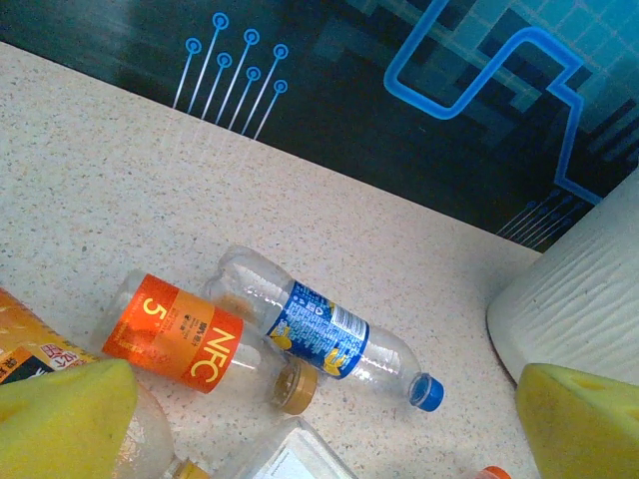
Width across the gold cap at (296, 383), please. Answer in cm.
Something like 3.0 centimeters.
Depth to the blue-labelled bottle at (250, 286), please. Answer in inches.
It's roughly 12.2 inches from the lens.
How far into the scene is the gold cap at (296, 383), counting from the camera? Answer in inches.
11.4 inches from the camera.
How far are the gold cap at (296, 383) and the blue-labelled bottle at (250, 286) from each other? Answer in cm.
Around 8.2 centimeters, point to point.
